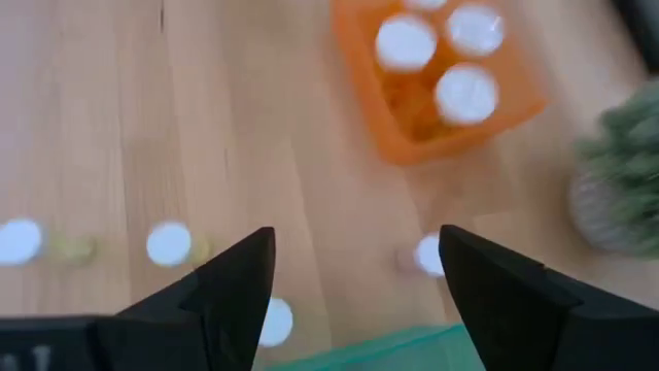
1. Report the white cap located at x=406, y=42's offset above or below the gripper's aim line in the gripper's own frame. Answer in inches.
up: 2.7 in
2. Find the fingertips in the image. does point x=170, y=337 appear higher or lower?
lower
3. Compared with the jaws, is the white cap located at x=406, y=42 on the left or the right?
right
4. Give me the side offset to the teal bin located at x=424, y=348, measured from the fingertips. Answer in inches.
right: 2.6 in
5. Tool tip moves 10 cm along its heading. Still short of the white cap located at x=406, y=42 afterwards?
yes
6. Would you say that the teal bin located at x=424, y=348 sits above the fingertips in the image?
no
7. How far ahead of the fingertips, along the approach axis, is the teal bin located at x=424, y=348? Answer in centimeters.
10.4 cm
